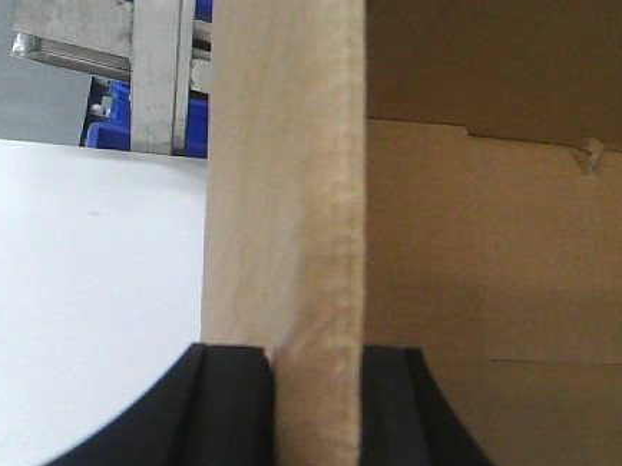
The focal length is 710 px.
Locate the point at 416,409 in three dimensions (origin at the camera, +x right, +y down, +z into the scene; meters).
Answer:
(0.014, 0.024, 0.096)

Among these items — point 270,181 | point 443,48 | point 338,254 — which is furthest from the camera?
point 443,48

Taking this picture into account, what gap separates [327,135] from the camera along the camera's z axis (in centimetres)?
9.3

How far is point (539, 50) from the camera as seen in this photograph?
1.061 feet

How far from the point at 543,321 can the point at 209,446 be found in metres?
0.32

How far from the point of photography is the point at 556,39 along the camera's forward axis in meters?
0.31

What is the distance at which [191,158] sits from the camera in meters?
0.71

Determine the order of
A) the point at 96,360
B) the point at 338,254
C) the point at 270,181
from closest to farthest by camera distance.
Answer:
the point at 338,254 → the point at 270,181 → the point at 96,360

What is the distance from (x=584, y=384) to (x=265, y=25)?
11.72 inches

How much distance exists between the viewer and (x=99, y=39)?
2.122 ft

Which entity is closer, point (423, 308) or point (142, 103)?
point (423, 308)

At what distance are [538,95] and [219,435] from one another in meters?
0.31

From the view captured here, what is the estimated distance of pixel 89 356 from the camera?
1.888 feet

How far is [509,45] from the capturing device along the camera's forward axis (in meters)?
0.32

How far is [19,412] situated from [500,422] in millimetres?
368

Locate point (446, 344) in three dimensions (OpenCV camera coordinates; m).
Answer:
(0.066, 0.055, 0.350)

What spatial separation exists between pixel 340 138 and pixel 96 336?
53.7cm

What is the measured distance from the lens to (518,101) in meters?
0.36

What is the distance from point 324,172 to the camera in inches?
3.58

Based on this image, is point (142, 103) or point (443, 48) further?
point (142, 103)

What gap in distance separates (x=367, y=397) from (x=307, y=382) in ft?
0.04

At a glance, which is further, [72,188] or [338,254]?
[72,188]

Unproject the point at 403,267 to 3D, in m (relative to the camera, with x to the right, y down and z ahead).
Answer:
(0.047, 0.018, 0.362)
